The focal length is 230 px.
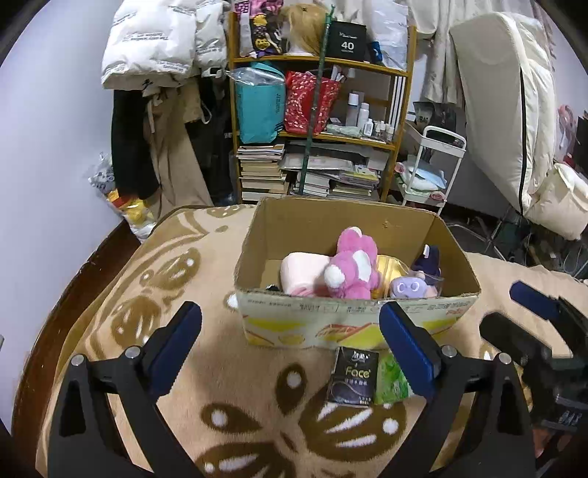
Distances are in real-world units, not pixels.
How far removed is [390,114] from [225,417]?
1200 millimetres

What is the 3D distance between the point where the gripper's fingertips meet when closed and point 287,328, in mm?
86

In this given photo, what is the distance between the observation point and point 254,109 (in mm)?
741

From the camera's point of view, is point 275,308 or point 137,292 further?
point 137,292

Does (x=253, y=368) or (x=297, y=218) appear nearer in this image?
(x=253, y=368)

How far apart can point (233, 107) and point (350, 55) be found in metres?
0.50

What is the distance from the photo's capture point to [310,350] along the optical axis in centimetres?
23.9

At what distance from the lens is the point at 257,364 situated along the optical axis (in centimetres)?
22.2

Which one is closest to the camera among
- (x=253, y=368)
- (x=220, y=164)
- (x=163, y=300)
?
(x=253, y=368)

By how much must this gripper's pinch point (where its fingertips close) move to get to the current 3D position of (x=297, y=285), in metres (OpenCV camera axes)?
(0.007, 0.014, 0.108)

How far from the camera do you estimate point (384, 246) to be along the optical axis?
0.31 m

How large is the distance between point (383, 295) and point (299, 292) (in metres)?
0.10

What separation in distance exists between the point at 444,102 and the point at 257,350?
1173mm

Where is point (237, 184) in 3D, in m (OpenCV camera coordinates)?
(-0.245, -0.255, 1.014)

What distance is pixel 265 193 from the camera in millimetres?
1032

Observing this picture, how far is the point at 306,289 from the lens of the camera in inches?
9.29

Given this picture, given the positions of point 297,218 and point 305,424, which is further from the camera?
point 297,218

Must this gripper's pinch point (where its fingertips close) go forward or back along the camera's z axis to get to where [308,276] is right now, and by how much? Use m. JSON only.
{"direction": "forward", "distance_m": 0.116}

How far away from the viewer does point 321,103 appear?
0.74 m

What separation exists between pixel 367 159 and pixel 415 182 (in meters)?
0.28

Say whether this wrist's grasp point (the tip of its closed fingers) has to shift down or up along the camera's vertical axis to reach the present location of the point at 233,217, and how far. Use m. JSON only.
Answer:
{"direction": "up", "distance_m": 0.078}

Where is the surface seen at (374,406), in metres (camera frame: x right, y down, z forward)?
(0.093, 0.185, 0.189)

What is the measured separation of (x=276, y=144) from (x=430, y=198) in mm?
670

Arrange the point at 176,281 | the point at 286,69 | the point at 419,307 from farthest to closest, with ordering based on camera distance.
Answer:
the point at 286,69
the point at 176,281
the point at 419,307

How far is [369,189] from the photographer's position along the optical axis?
1002 millimetres

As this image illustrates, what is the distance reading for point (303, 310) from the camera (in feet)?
0.58

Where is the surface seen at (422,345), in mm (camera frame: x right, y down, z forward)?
(51, 41, 70)
